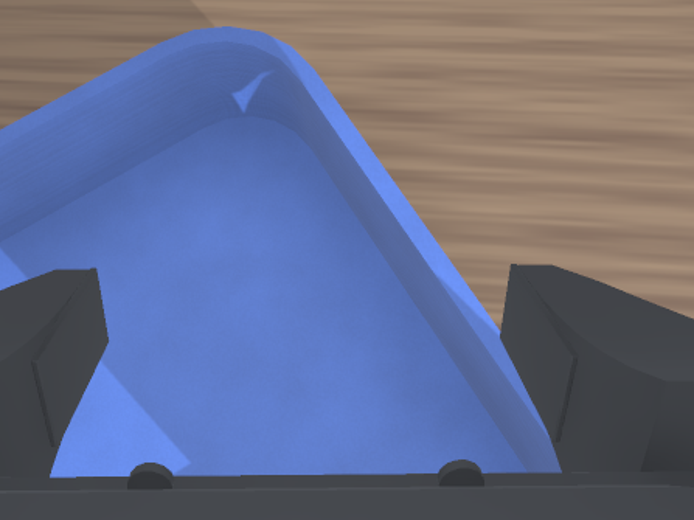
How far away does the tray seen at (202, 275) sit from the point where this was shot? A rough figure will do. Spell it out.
Twenty-one centimetres.
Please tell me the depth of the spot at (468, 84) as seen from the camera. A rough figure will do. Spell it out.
Twenty-three centimetres.
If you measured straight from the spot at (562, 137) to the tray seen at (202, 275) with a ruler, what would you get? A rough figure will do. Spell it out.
Thirteen centimetres.
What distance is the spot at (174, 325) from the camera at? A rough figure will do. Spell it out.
Twenty centimetres.
